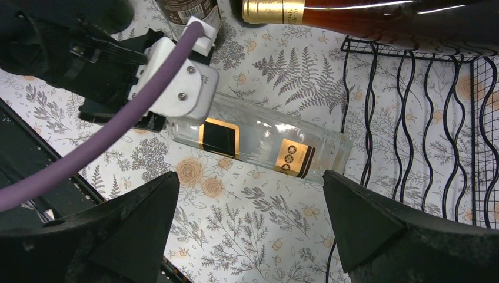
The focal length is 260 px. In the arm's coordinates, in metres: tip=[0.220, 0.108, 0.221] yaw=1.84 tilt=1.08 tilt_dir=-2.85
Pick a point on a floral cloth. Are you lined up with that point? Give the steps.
Floral cloth: pixel (252, 235)
Where the gripper would land if it went straight down: (260, 188)
Gap right in the picture: about -0.011 m
Gap up in the picture: about -0.063 m
Picture right, in the arm's axes = (cos(yaw), sin(yaw)) = (cos(1.84), sin(1.84)) = (-0.266, 0.964)
Picture up, in the arm's axes = (-sin(yaw), cos(yaw)) = (-0.964, -0.266)
Move = gap right * picture right + gap up * picture up = -0.011 * (-0.266, 0.964) + (-0.063) * (-0.964, -0.266) = (0.064, 0.006) m
Target = tip + move = (0.220, 0.108) + (0.064, 0.006) = (0.284, 0.114) m
Distance to move = sqrt(0.064^2 + 0.006^2) = 0.064 m
Lined up (within 0.02 m)? 0.064 >= 0.02, so no
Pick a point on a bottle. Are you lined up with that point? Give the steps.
Bottle: pixel (246, 132)
Where the gripper would land if it went straight down: (260, 188)
Gap right in the picture: about -0.011 m
Gap up in the picture: about 0.055 m
Picture right, in the arm's axes = (cos(yaw), sin(yaw)) = (cos(1.84), sin(1.84)) = (-0.266, 0.964)
Picture up, in the arm's axes = (-sin(yaw), cos(yaw)) = (-0.964, -0.266)
Move = gap right * picture right + gap up * picture up = -0.011 * (-0.266, 0.964) + 0.055 * (-0.964, -0.266) = (-0.050, -0.025) m
Target = tip + move = (0.220, 0.108) + (-0.050, -0.025) = (0.170, 0.083) m
Distance to move = sqrt((-0.050)^2 + (-0.025)^2) = 0.056 m
Lined up (within 0.02 m)? 0.056 >= 0.02, so no
